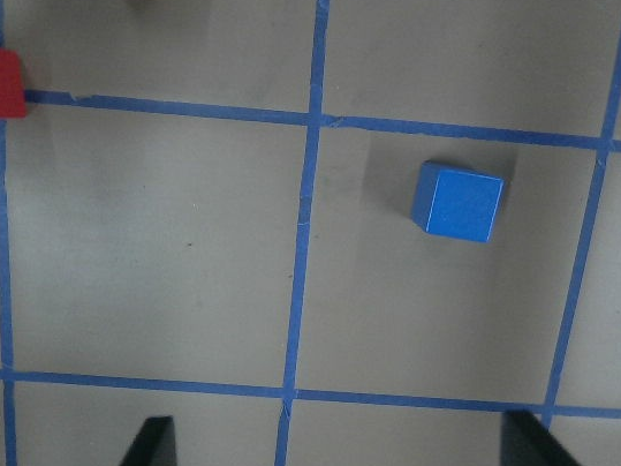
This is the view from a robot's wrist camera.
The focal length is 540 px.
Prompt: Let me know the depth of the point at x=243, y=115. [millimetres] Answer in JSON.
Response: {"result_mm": 422}

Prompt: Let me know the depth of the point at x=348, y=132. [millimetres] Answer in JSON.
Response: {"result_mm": 429}

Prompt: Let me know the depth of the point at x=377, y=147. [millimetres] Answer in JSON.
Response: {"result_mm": 433}

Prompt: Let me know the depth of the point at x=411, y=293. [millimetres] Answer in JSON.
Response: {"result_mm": 464}

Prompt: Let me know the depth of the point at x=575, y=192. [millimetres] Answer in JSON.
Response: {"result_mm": 451}

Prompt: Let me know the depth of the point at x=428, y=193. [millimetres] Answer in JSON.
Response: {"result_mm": 411}

